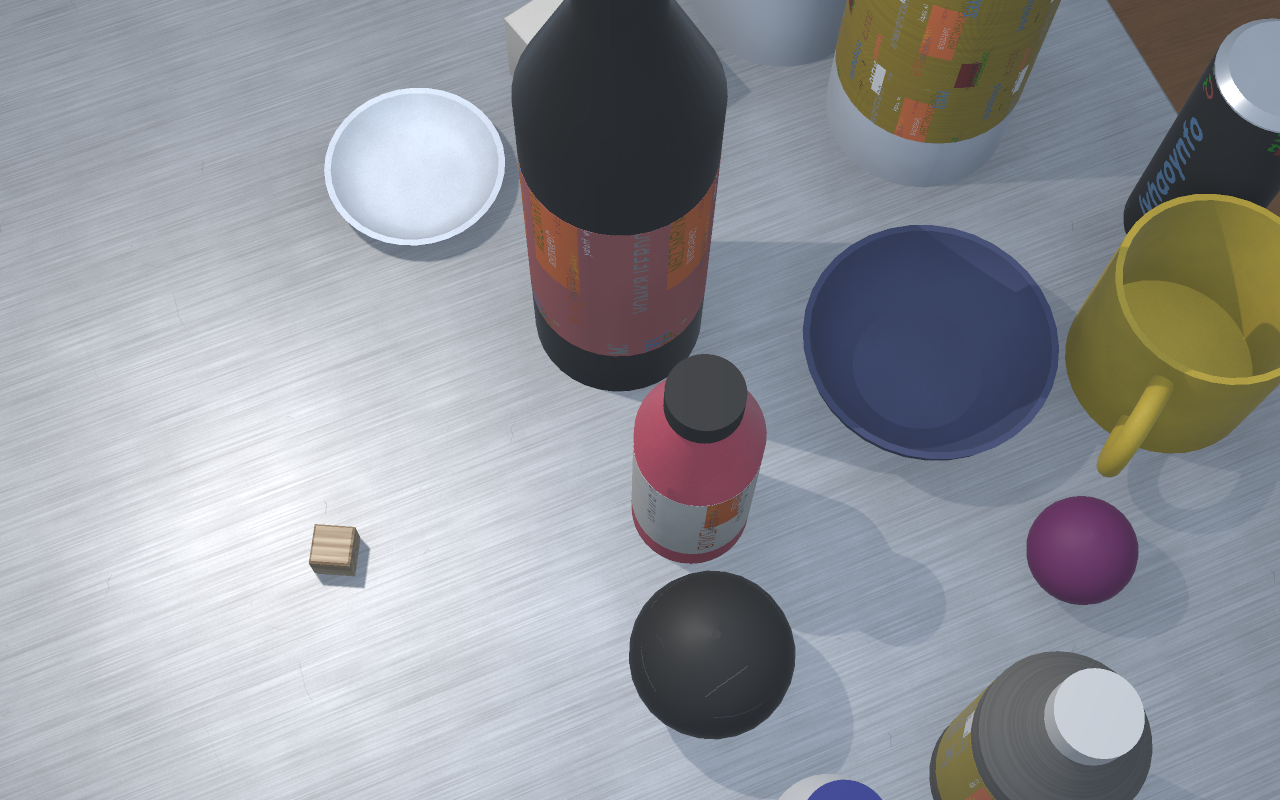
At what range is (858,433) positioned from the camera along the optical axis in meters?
0.684

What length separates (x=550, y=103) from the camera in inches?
21.43

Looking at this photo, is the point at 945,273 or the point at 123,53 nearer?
the point at 945,273

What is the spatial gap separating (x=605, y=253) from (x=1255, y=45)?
0.273m

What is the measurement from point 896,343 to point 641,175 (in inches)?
8.70

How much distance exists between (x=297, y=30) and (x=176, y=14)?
61 mm

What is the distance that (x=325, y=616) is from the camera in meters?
0.689

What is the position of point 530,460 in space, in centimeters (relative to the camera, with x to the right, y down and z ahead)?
(-4.8, 2.7, 71.6)

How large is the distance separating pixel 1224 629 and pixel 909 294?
19.9 cm

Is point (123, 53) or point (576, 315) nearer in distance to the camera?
point (576, 315)

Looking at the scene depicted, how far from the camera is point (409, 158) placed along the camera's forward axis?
2.517 feet

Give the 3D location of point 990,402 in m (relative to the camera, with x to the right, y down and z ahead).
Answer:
(0.155, 0.001, 0.720)

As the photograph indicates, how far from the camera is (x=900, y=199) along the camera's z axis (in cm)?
76.7

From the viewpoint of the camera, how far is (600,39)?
0.515 meters

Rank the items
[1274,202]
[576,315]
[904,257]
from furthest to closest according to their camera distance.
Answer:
[1274,202]
[904,257]
[576,315]

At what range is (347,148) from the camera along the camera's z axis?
2.497 feet

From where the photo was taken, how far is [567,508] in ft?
2.323

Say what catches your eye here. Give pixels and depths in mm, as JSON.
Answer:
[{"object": "bottle", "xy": [1046, 736], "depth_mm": 550}, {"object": "bowl", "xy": [414, 166], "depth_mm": 765}]
